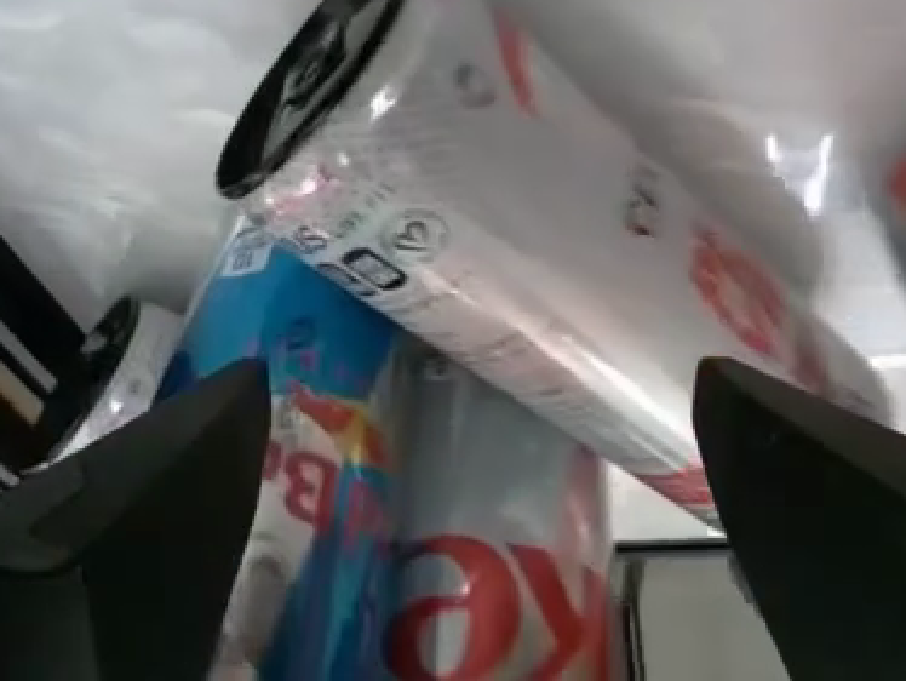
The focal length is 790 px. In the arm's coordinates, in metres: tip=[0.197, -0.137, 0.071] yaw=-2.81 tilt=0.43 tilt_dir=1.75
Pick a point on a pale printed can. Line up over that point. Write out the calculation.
Pale printed can: pixel (427, 161)
Where the gripper would land: (478, 243)
Error right in the image ≈ -0.009 m
Error up in the image ≈ 0.014 m
Image right, in the arm's axes = (cos(yaw), sin(yaw)) = (cos(-2.81), sin(-2.81)) = (-0.946, -0.326)
Image up, in the arm's axes = (-sin(yaw), cos(yaw)) = (0.326, -0.946)
Move = error right × image right + error up × image up = -0.009 × (-0.946, -0.326) + 0.014 × (0.326, -0.946) = (0.013, -0.010) m
Goal = tip + move = (0.197, -0.137) + (0.013, -0.010) = (0.210, -0.147) m
Distance to move = √(0.013² + (-0.010)²) = 0.016 m
Lined up already (within 0.02 m)? 0.016 < 0.02, so yes
